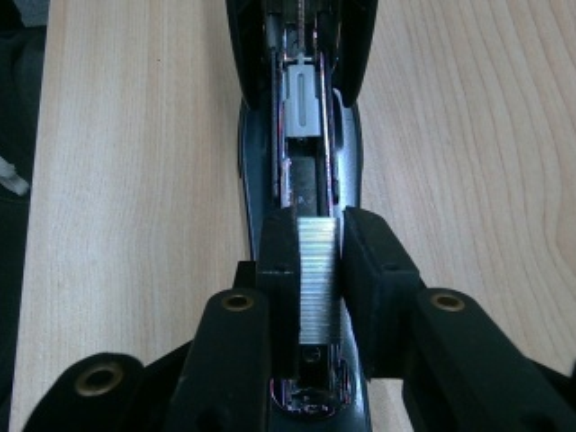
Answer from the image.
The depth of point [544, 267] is 16.3 cm.
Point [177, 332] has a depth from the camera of 15.8 cm.
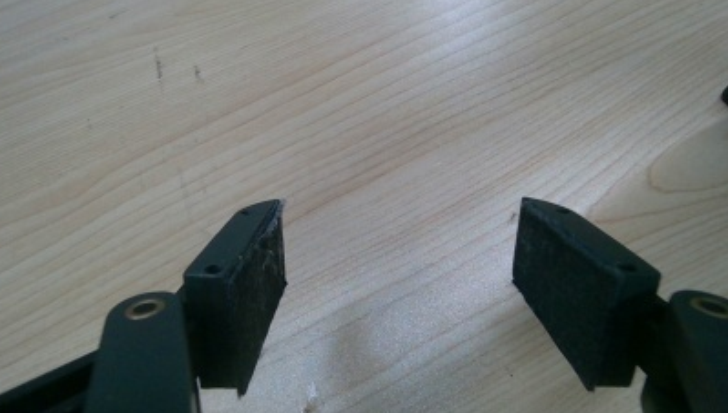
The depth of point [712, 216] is 13.9 cm.
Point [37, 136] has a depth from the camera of 21.4 cm.
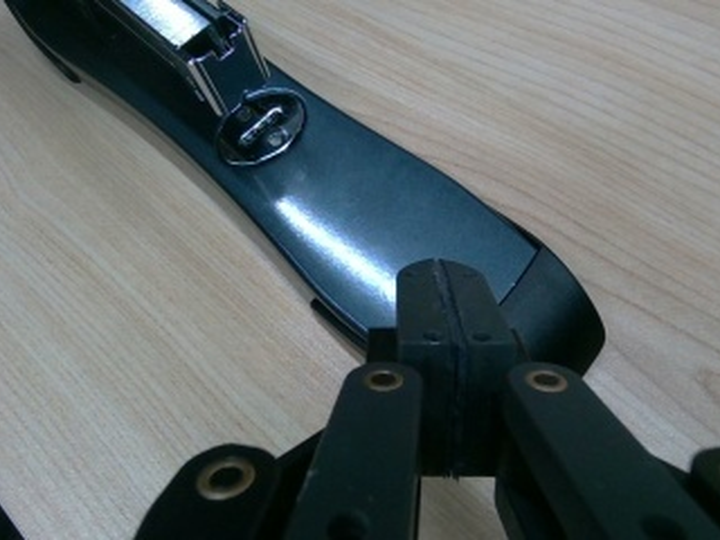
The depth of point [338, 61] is 17.2 cm.
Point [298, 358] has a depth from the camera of 13.1 cm.
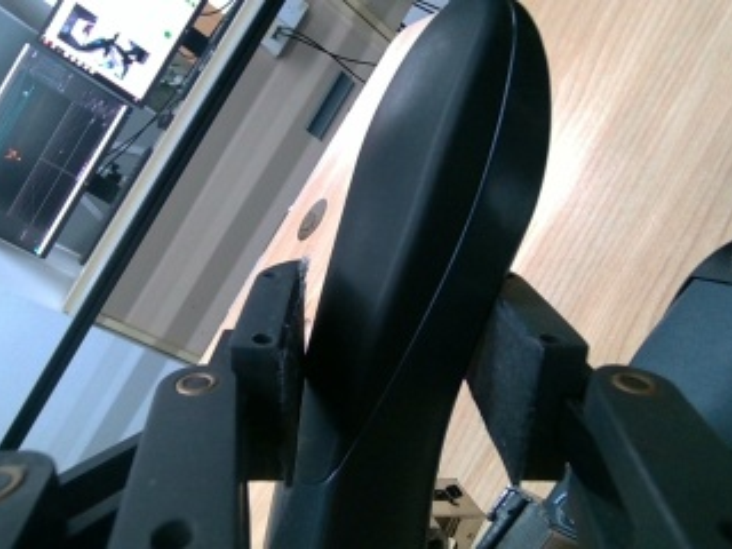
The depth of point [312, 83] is 154.3 cm.
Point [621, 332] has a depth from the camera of 19.2 cm.
